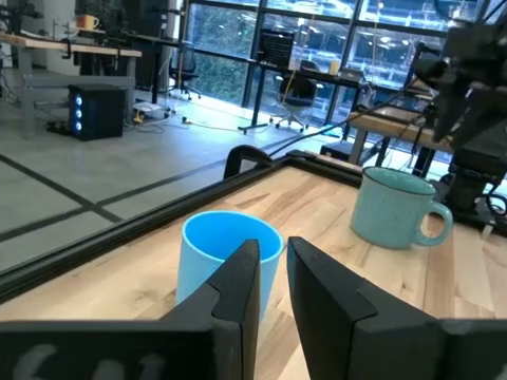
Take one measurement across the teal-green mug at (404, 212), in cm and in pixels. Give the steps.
True size ≈ 12.1 cm
Edge pixels: (395, 249), (414, 175)
Apparent size = √((414 - 395)² + (249 - 175)²) = 76 px
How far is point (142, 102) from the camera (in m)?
4.68
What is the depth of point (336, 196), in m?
0.68
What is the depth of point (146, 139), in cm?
359.6
